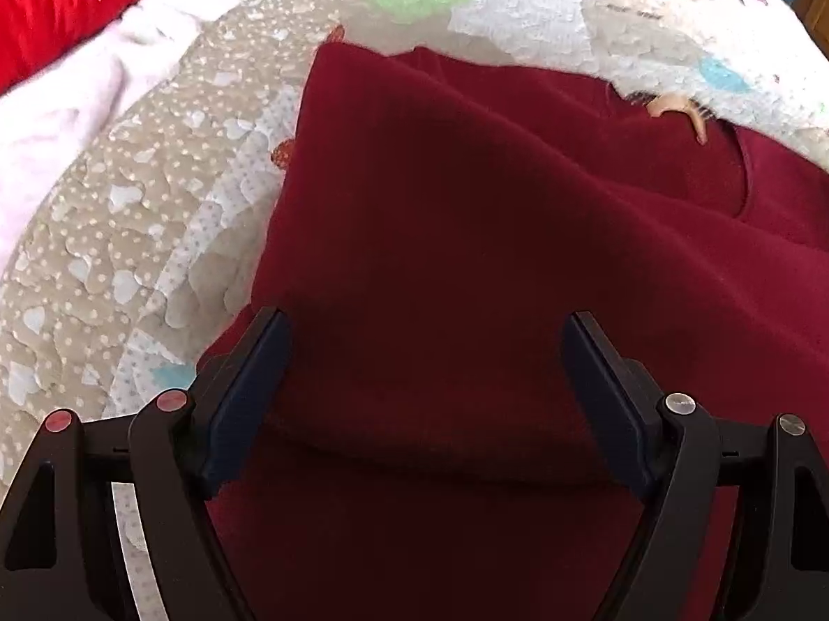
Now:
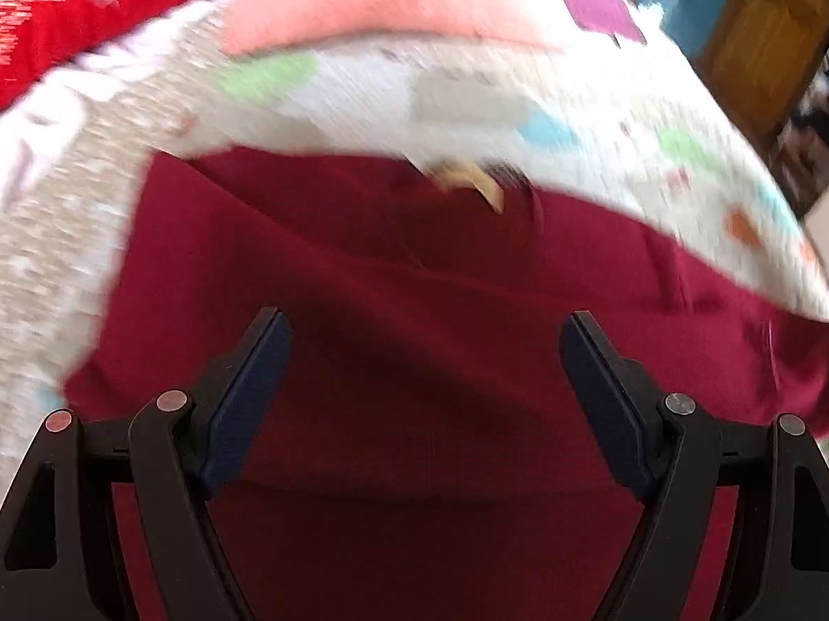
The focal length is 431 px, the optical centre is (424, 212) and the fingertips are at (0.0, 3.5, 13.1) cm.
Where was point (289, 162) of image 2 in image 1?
[488, 72]
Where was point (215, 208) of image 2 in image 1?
[422, 113]
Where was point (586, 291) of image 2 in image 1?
[788, 227]
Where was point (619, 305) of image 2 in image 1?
[815, 244]
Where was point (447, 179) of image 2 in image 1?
[657, 104]
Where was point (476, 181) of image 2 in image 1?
[686, 109]
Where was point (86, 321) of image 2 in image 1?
[224, 267]
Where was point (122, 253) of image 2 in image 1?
[275, 177]
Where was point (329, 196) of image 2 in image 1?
[551, 111]
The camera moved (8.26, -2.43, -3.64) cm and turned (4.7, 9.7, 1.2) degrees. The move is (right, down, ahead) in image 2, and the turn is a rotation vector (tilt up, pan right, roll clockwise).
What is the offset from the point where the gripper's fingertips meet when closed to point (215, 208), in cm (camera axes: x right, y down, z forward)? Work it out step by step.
Match in image 1: (422, 113)
Lens distortion: too large to triangulate
Depth by eye ≈ 21.9 cm
Right of the camera ≈ -11.6 cm
Down from the camera ≈ -0.2 cm
Offset = (right, down, depth) − fingertips = (-11.6, -0.2, 21.9) − (0.0, 3.5, 13.1) = (-11.6, -3.7, 8.8) cm
Between the fingers? no
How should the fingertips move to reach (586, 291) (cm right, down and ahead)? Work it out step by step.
Match in image 1: (788, 227)
Lens distortion: too large to triangulate
Depth by eye ≈ 24.4 cm
Right of the camera ≈ 9.8 cm
Down from the camera ≈ 4.8 cm
Offset = (right, down, depth) − fingertips = (9.8, 4.8, 24.4) − (0.0, 3.5, 13.1) = (9.8, 1.3, 11.3) cm
Between the fingers? no
